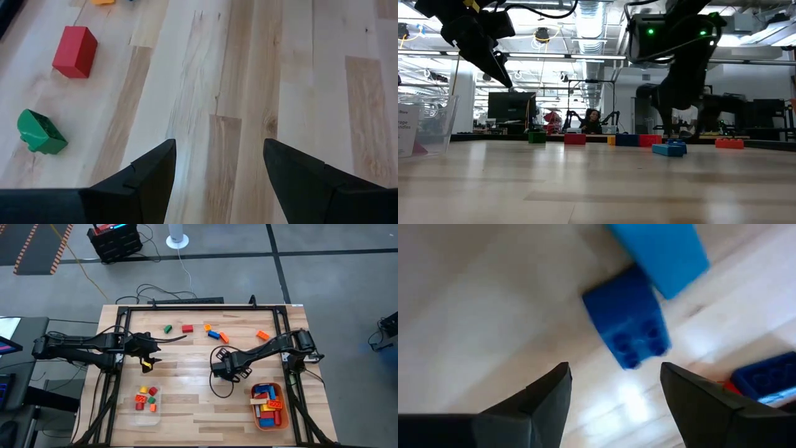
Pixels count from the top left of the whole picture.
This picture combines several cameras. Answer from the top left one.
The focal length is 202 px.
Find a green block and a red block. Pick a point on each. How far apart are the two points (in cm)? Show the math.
Green block: pixel (40, 132), depth ≈ 21.2 cm
Red block: pixel (74, 51), depth ≈ 24.7 cm
Difference across the image ≈ 9.8 cm
Depth difference = 24.7 - 21.2 = 3.5 cm
Distance = √(difference across the image² + depth difference²) = √(9.8² + 3.5²) = 10.4 cm
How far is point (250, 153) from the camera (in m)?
0.233
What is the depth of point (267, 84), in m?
0.262
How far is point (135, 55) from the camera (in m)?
0.279
